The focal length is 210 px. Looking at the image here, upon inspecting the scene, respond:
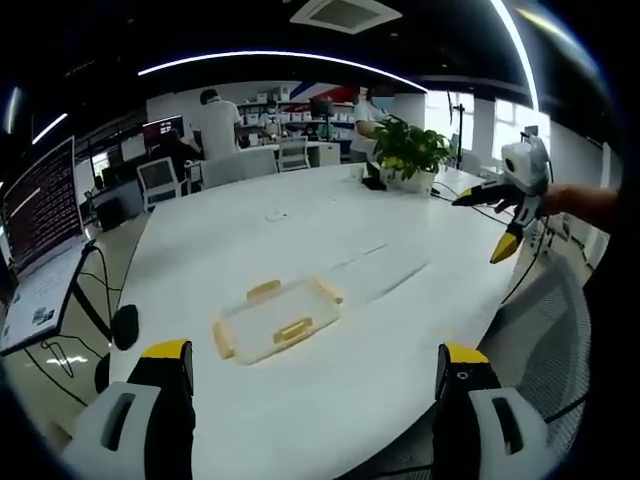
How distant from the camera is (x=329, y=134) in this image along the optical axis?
13.281 feet

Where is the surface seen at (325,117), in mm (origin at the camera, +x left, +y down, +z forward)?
(-184, -2832, 3991)

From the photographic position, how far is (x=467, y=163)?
249.1 cm

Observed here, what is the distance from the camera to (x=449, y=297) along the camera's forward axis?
12.81 inches

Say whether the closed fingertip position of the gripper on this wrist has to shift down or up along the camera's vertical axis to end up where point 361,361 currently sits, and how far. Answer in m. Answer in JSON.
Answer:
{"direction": "down", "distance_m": 0.097}

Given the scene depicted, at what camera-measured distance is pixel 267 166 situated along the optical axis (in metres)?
1.164

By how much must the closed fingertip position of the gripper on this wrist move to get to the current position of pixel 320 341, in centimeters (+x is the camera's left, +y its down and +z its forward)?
(-0.7, 7.9, 14.9)

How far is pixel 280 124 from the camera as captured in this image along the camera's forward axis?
177.50 inches

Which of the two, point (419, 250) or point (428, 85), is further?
point (428, 85)

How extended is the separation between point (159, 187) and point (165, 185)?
0.082 meters

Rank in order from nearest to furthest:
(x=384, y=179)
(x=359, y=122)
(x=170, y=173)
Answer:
1. (x=384, y=179)
2. (x=359, y=122)
3. (x=170, y=173)

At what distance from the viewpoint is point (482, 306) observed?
0.294 meters

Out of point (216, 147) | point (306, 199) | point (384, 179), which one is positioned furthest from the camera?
point (216, 147)

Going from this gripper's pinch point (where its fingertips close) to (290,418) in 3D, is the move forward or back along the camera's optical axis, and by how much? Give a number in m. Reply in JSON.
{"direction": "forward", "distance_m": 0.054}

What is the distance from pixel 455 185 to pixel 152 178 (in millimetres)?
2724

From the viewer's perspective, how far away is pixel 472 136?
377.2 cm

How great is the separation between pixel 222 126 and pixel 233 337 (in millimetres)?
2526

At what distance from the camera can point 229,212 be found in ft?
2.225

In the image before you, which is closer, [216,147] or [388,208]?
[388,208]

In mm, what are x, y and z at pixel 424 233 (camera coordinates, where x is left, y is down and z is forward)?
(-295, -39, 528)

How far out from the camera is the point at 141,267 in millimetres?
415

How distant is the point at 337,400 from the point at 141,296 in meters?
0.428

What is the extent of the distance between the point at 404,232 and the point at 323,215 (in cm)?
24.0

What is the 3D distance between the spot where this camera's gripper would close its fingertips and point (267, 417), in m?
0.160

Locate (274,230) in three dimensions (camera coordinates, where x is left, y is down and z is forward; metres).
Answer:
(0.113, -0.045, 0.554)

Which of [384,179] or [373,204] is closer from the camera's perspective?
[373,204]

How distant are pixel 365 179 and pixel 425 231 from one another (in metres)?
0.500
